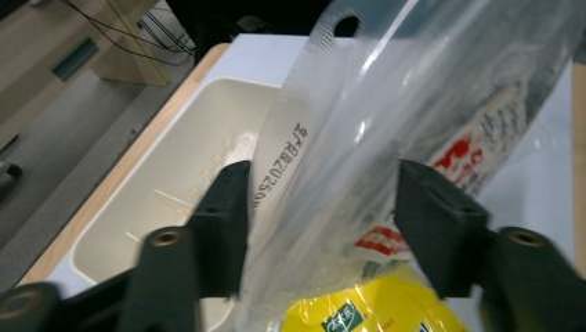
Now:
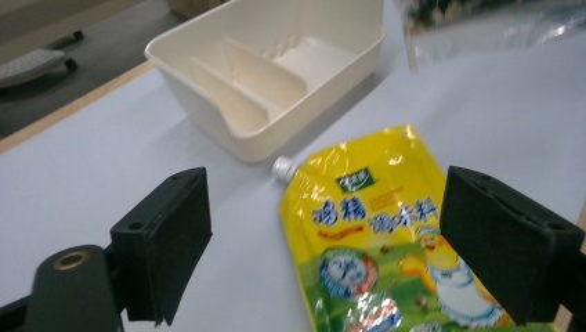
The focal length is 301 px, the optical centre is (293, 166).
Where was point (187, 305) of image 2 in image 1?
out of view
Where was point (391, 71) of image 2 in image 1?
hidden
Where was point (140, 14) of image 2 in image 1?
[70, 92]
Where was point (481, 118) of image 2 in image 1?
hidden
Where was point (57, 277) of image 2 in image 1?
on the gripper
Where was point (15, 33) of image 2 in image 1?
out of view
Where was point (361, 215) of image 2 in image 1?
out of view
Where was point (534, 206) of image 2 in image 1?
on the gripper
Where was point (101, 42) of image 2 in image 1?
[39, 135]
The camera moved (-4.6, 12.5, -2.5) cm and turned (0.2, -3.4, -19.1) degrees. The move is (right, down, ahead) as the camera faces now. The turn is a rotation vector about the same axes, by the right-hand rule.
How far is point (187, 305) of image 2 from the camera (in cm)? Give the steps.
Match in image 1: out of view, so can't triangulate
Depth by eye ≈ 22.3 cm
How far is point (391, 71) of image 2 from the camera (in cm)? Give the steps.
Match in image 1: hidden, so can't triangulate
Depth by eye ≈ 37.5 cm
